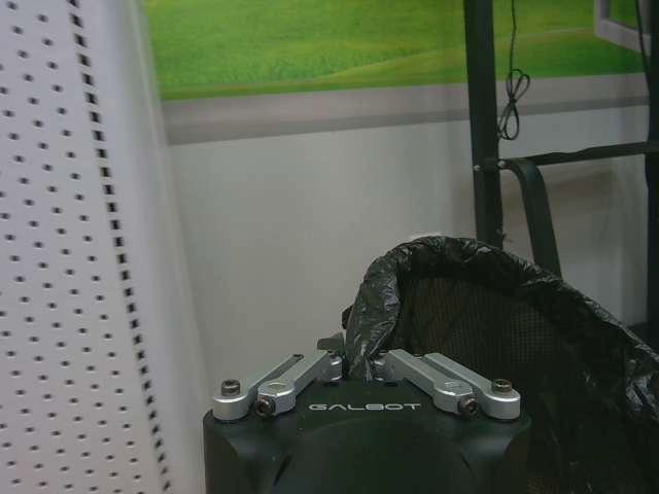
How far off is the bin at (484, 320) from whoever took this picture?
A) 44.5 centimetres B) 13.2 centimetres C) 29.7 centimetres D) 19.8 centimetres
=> C) 29.7 centimetres
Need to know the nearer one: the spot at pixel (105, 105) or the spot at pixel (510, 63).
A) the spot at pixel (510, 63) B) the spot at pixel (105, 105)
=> B) the spot at pixel (105, 105)
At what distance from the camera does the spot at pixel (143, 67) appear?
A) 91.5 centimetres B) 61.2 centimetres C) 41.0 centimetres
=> C) 41.0 centimetres
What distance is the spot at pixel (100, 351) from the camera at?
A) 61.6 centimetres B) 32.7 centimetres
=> B) 32.7 centimetres
